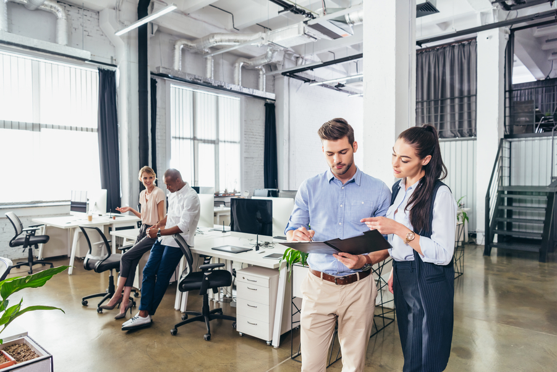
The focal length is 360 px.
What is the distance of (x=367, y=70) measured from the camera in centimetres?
370

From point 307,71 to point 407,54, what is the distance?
6674mm

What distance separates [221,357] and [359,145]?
10.7 m

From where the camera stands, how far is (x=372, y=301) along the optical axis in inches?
64.1

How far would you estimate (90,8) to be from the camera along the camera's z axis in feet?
21.0

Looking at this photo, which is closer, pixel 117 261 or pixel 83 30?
pixel 117 261

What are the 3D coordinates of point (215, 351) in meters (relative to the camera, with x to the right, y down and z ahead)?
(-0.50, 1.30, 2.86)

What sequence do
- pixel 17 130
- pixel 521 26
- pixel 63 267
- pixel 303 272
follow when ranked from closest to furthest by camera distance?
pixel 63 267 → pixel 303 272 → pixel 17 130 → pixel 521 26

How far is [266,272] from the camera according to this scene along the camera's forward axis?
3.11 metres

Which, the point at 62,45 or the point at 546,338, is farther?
the point at 62,45

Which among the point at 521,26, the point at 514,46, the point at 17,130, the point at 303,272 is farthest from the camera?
the point at 514,46

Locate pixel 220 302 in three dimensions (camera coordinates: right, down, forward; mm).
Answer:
(-645, 1290, 4035)

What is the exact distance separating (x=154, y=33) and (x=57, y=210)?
3.81 metres

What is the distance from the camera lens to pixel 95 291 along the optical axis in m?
4.36

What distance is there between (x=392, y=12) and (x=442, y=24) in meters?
5.82

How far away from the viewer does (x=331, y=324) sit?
1.63 m

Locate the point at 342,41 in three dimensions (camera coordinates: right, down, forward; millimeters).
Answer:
(1484, -3372, 8477)

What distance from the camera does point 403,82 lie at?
3619mm

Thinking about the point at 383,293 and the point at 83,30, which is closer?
the point at 383,293

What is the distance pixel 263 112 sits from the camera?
9578mm

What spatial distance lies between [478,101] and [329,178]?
6.96 metres

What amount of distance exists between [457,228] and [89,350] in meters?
5.13

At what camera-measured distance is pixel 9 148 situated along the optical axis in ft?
19.2
